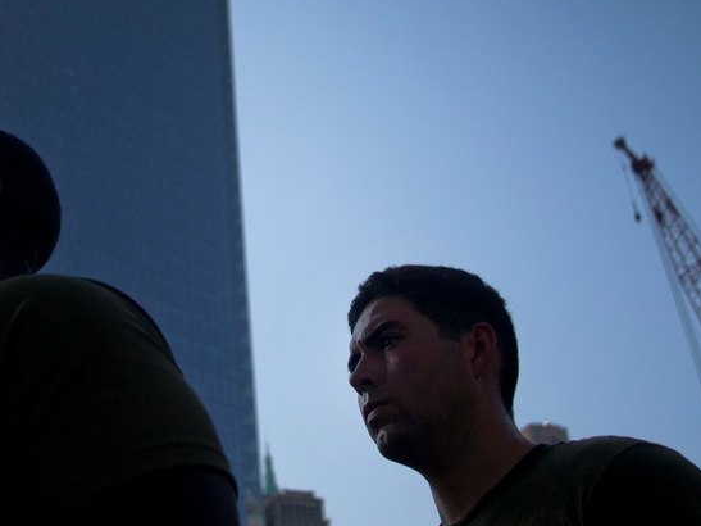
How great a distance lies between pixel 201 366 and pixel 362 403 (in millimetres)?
73804

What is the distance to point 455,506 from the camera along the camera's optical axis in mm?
3220

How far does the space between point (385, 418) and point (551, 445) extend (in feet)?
1.92

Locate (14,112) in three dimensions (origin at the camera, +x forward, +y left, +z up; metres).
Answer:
(76.91, 29.54, 13.24)

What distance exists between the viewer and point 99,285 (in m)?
1.78

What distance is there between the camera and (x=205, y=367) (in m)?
75.9

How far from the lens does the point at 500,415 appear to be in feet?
11.2

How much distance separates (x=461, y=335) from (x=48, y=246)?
174cm

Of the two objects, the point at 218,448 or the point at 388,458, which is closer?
the point at 218,448

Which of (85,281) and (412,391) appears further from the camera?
(412,391)

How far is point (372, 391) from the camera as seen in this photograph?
3.35 metres

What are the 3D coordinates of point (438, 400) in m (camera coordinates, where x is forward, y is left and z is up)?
(3.30, -0.32, -0.50)

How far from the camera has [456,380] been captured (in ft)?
11.1

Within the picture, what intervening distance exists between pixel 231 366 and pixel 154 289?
959 centimetres

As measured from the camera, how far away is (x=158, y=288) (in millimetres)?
77477

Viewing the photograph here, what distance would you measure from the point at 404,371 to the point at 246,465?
73181 mm

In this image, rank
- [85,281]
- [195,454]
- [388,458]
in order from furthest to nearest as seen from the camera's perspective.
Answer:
1. [388,458]
2. [85,281]
3. [195,454]

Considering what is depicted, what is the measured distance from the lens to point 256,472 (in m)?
75.9

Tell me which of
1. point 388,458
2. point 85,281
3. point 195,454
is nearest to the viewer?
point 195,454

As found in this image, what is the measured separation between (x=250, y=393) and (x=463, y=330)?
3018 inches

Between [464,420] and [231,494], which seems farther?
[464,420]

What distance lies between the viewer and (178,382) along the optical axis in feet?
5.11

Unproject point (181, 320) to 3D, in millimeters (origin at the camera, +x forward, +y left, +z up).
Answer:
(76987, 14731, -4988)
